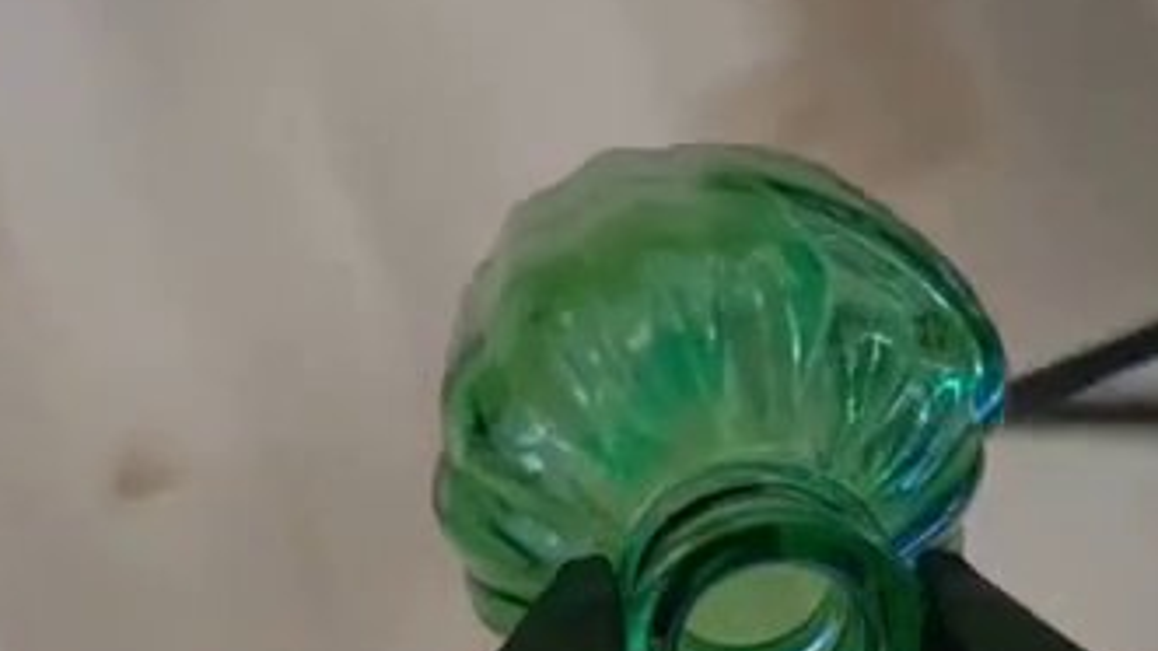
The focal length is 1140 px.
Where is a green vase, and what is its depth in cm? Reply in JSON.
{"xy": [722, 397], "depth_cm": 10.7}
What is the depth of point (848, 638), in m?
0.097
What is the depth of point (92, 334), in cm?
31.9
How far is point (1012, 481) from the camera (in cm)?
35.7
